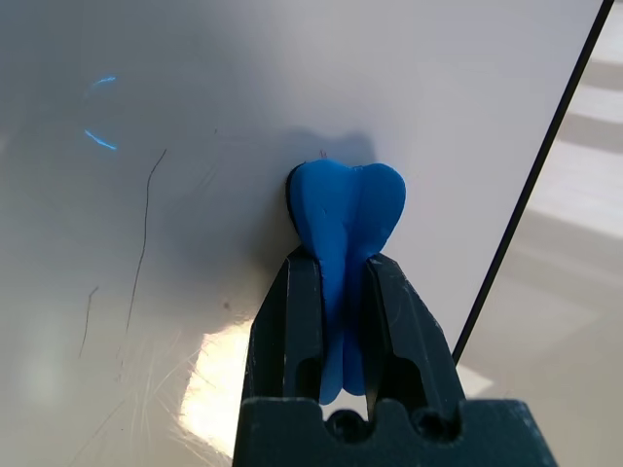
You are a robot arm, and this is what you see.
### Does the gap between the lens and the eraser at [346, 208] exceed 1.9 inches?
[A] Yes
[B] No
[A]

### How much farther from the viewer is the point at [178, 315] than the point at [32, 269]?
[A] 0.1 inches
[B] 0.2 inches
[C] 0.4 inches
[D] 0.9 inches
[D]

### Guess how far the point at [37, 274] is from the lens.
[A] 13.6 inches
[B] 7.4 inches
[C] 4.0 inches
[C]

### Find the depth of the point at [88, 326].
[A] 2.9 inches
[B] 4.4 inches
[B]

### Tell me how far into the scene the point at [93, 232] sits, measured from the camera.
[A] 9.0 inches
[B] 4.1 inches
[B]

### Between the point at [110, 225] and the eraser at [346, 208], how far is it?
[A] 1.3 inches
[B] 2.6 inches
[B]

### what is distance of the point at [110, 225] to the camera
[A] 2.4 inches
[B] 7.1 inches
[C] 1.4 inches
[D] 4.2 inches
[D]

